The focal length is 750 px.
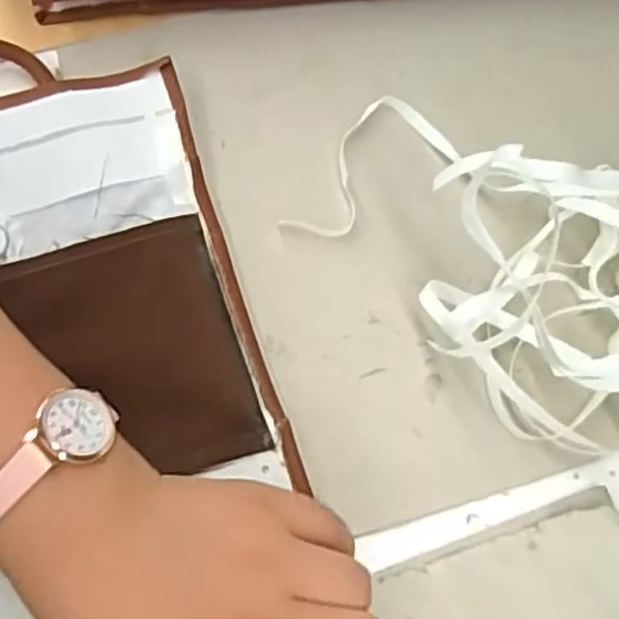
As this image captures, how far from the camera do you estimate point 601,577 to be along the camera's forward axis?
0.351m

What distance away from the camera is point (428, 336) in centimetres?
38.8

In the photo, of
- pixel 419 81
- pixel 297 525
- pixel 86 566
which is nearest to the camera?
pixel 86 566

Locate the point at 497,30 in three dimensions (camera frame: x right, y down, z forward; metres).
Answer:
(0.120, -0.177, 0.457)

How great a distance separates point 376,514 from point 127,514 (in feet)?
0.400

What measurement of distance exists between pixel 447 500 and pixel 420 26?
278 mm

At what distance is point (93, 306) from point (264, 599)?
0.509 ft

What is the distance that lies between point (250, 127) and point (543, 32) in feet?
0.654

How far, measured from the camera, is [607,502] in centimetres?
35.8

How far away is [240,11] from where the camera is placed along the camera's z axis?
1.471ft

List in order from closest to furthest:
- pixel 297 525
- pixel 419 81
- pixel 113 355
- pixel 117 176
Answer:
1. pixel 297 525
2. pixel 113 355
3. pixel 117 176
4. pixel 419 81

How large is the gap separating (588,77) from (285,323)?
25.2cm

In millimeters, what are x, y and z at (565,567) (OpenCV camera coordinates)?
(107, 104, 352)

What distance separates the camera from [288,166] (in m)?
0.409

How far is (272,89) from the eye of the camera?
0.426m

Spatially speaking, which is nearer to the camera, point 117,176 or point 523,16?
point 117,176

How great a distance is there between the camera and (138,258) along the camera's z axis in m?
0.375

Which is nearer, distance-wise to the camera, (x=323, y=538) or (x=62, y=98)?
(x=323, y=538)

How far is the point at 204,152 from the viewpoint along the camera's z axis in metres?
0.414

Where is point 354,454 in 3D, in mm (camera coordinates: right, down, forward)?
(19, 63, 364)

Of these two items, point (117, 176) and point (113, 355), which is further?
point (117, 176)

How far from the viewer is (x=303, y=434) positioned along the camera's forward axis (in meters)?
0.365

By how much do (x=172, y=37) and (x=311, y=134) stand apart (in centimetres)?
11.2
